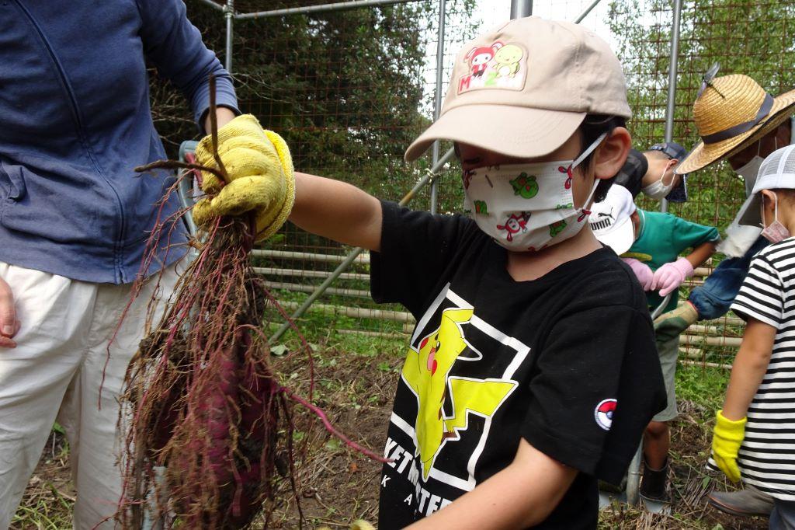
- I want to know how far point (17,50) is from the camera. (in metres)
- 0.840 m.
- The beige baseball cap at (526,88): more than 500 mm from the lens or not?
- Yep.
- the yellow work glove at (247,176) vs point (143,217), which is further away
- Point (143,217).
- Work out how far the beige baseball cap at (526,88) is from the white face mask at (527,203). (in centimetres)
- 10.4 cm.
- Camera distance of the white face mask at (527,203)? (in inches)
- 28.5 in.
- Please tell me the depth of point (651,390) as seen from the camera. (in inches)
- 26.3 in.
